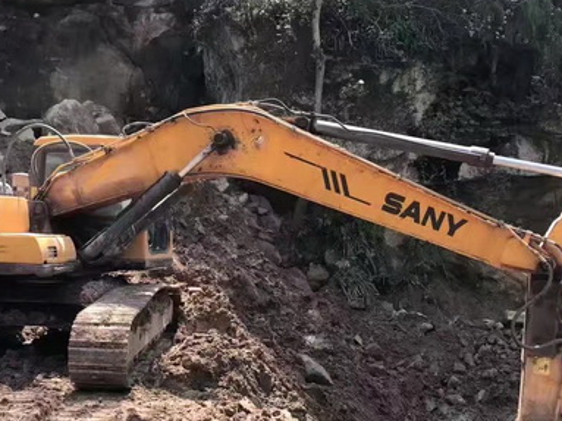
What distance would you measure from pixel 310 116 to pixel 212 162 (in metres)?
0.86

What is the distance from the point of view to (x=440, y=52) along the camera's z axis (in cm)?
1407

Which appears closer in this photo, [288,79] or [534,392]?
[534,392]

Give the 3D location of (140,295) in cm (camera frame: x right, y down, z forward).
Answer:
(-122, 74, 705)

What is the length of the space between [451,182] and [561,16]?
10.4 ft

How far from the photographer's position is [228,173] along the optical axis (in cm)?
654

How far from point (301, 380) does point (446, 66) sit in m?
7.43

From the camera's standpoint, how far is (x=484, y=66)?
14.5 meters

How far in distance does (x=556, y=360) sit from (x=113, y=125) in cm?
1004

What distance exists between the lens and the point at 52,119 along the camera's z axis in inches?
520

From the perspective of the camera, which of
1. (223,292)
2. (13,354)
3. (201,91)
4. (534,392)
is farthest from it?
(201,91)

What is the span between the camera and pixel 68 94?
50.9 ft

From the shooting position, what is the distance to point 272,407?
22.4 ft

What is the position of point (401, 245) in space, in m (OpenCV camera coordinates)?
(1.94, 0.58, 13.52)

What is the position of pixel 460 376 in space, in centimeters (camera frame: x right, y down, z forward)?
(231, 215, 1075)

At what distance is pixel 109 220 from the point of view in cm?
772

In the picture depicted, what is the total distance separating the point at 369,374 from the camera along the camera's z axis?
1011 cm

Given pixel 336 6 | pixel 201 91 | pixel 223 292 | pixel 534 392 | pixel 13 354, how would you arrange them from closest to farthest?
pixel 534 392
pixel 13 354
pixel 223 292
pixel 336 6
pixel 201 91

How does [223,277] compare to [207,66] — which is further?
[207,66]

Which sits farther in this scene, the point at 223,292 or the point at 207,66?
the point at 207,66

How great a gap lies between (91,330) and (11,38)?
10.8 metres

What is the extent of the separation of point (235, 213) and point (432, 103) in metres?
3.90

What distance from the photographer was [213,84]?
15198 millimetres
